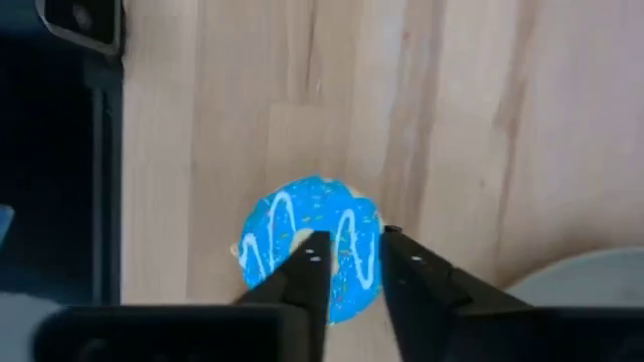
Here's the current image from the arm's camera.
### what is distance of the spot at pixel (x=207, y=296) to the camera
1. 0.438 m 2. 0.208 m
2

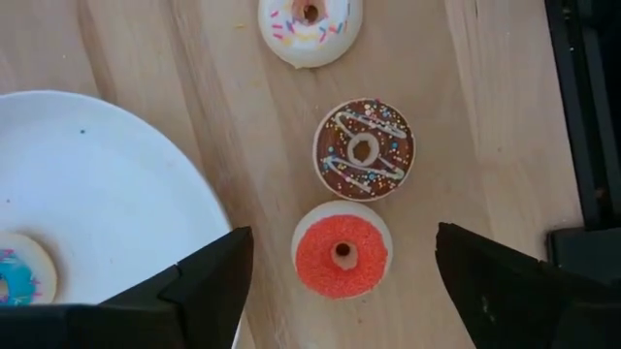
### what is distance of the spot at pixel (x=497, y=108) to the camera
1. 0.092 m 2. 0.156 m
2

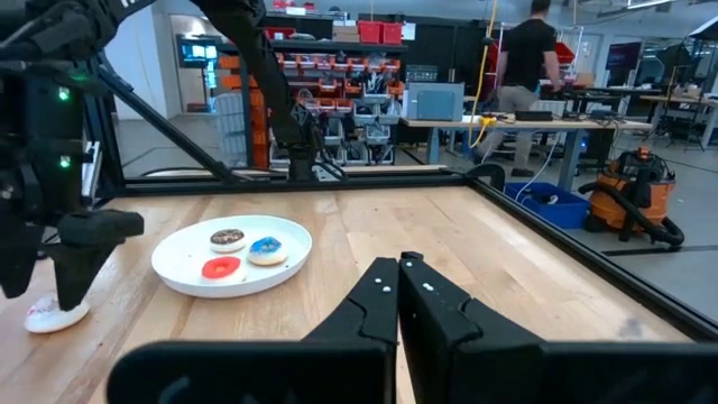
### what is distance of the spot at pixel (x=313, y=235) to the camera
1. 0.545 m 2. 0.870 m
1

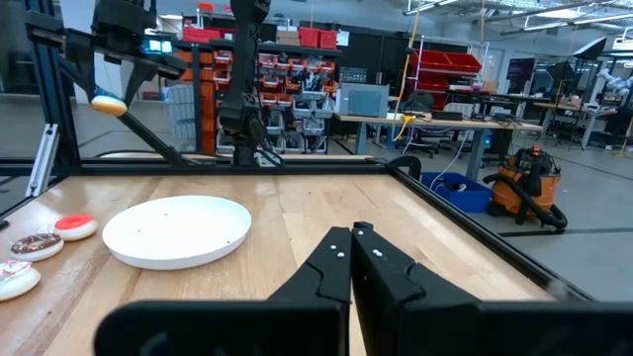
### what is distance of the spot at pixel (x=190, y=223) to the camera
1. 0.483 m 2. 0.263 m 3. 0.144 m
1

